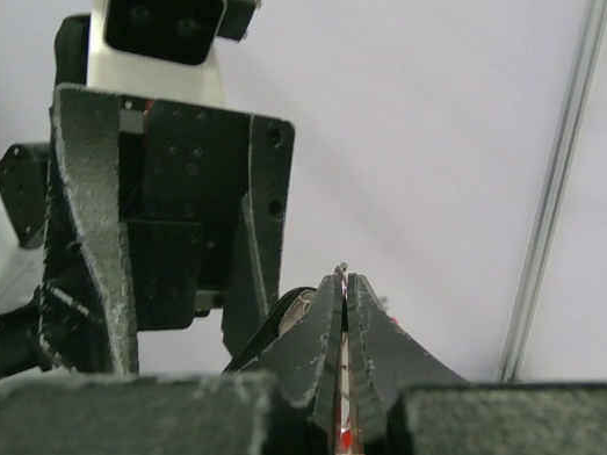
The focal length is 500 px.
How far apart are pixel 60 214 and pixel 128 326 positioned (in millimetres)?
61

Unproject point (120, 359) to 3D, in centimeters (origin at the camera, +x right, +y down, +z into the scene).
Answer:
(-5.6, 4.0, 15.9)

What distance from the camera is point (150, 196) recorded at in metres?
0.21

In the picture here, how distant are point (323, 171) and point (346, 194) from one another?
2.12 inches

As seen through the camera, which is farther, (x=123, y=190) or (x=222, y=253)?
(x=222, y=253)

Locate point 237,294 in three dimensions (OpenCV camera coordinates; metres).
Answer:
(-0.027, 0.027, 0.209)

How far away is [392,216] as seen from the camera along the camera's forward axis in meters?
0.78

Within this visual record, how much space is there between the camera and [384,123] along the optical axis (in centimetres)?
72.2

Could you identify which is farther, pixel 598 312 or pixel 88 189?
pixel 598 312

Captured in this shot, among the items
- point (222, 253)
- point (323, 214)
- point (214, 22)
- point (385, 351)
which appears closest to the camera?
point (385, 351)

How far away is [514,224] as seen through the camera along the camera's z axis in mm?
895

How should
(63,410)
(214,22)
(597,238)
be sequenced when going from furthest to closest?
(597,238) > (214,22) > (63,410)

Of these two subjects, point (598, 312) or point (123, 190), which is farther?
point (598, 312)

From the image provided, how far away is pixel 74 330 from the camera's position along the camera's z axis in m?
0.20

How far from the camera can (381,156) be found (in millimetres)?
736

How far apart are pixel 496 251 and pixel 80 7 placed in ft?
2.43

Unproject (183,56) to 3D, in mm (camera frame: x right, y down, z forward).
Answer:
(-51, -74, 221)

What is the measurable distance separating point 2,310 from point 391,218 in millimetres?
518

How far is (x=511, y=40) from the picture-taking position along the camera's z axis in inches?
30.07

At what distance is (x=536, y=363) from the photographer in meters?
0.97

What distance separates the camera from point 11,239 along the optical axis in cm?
36.4

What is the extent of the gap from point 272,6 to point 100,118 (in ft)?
1.57

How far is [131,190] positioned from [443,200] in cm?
66.9
